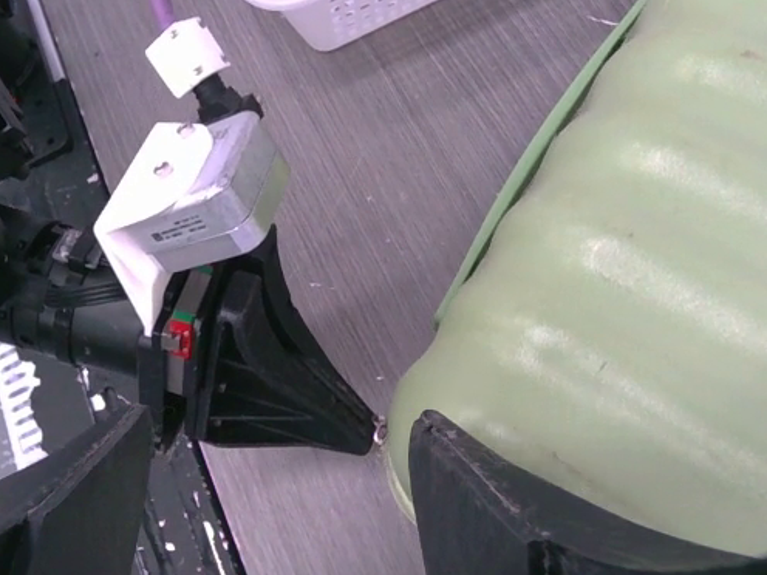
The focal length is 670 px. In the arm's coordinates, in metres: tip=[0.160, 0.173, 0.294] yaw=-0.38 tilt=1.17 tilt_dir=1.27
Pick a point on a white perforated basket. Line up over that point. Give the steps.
White perforated basket: pixel (339, 0)
Going straight down, the gripper lands at: (372, 498)
Gap right in the picture ≈ -0.001 m
Gap up in the picture ≈ 0.301 m
Picture right, in the arm's axes = (cos(yaw), sin(yaw)) = (cos(-0.38), sin(-0.38)) = (0.929, -0.371)
Picture up, in the arm's axes = (-sin(yaw), cos(yaw)) = (0.371, 0.929)
Move = gap right * picture right + gap up * picture up = -0.001 * (0.929, -0.371) + 0.301 * (0.371, 0.929) = (0.111, 0.280) m
New position = tip + move = (0.160, 0.173) + (0.111, 0.280) = (0.271, 0.453) m
Length of the move = sqrt(0.111^2 + 0.280^2) = 0.301 m
Lined up before moving (within 0.02 m)? 0.301 >= 0.02, so no
